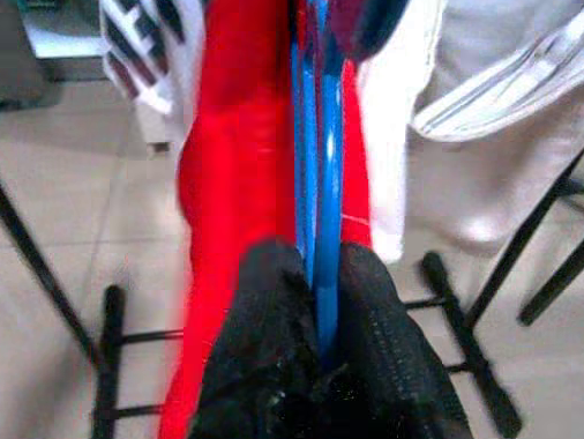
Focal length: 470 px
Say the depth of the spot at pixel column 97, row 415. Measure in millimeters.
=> 726mm
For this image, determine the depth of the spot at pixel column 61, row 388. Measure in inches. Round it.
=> 31in
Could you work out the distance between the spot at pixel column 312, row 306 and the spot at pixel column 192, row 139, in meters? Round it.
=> 0.14m
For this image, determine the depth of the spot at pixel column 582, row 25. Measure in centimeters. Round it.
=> 28cm
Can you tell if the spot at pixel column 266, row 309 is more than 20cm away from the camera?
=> No
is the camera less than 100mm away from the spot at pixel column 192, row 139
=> No
